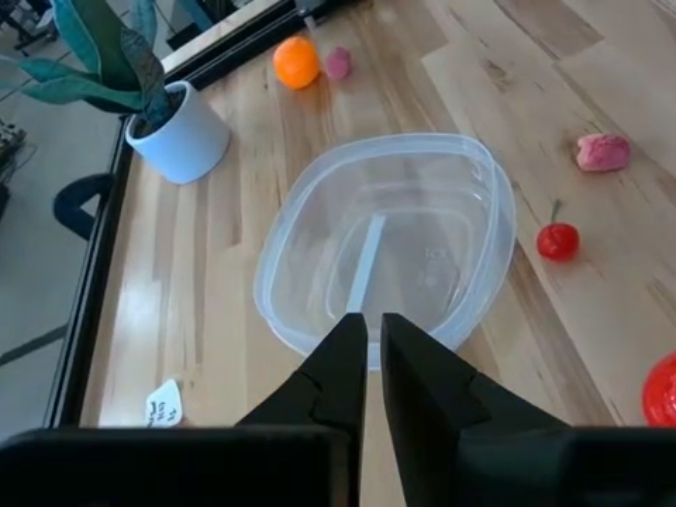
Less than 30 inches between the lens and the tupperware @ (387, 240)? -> Yes.
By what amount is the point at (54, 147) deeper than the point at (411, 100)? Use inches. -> 120.5
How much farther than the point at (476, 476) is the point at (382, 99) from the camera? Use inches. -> 15.5
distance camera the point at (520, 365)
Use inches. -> 10.0
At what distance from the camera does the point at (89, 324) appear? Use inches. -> 17.9
